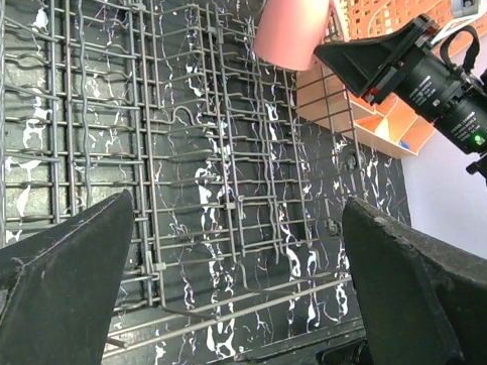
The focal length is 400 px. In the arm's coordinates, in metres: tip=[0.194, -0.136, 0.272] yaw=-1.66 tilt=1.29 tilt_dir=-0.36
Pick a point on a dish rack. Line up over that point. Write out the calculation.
Dish rack: at (114, 82)
Spot straight below the gripper: (30, 245)
Error right in the image: about 0.056 m
Error up in the image: about 0.173 m
Image right, in the arm's axes = (cos(yaw), sin(yaw)) = (cos(-1.66), sin(-1.66)) = (-0.089, -0.996)
Image up, in the arm's axes = (-sin(yaw), cos(yaw)) = (0.996, -0.089)
Move = error right * image right + error up * image up = 0.056 * (-0.089, -0.996) + 0.173 * (0.996, -0.089) = (0.167, -0.071) m
New position = tip + move = (0.194, -0.136) + (0.167, -0.071) = (0.361, -0.207) m
Distance to move = sqrt(0.167^2 + (-0.071)^2) = 0.181 m
Lined up before the move (within 0.02 m)? 0.181 >= 0.02, so no
